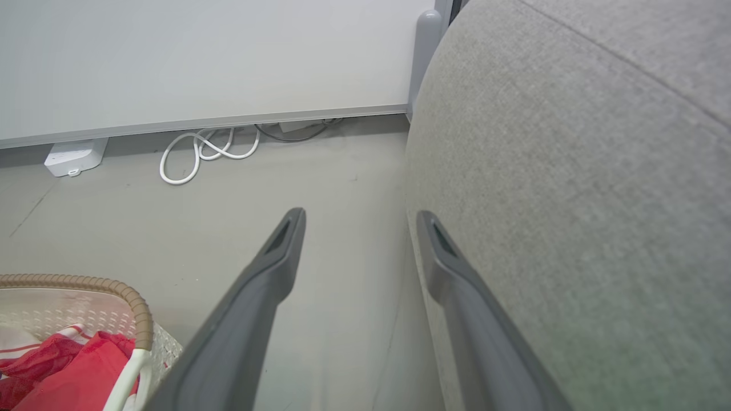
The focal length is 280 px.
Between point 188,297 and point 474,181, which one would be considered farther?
point 188,297

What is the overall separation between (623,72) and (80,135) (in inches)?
30.20

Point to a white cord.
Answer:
(200, 150)

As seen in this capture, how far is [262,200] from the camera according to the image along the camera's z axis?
0.500 meters

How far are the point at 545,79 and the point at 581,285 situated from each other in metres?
0.086

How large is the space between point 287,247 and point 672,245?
0.342 feet

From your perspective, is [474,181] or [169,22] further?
[169,22]

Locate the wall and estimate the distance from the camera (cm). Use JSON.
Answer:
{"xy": [228, 56], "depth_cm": 45.0}

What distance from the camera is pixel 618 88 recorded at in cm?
9.2

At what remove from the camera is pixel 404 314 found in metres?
0.366

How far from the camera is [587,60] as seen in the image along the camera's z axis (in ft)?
0.347

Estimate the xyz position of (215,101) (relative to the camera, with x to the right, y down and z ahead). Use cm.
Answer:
(-26.9, -18.6, 50.4)

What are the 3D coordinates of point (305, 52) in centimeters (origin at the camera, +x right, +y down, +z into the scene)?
(-9.6, -25.2, 46.2)

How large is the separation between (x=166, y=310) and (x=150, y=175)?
1.009 feet

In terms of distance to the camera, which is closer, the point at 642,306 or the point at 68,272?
the point at 642,306

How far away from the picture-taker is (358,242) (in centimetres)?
44.1

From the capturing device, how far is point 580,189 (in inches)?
3.66

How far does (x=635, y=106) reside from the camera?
0.085 meters

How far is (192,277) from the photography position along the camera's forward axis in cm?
40.2
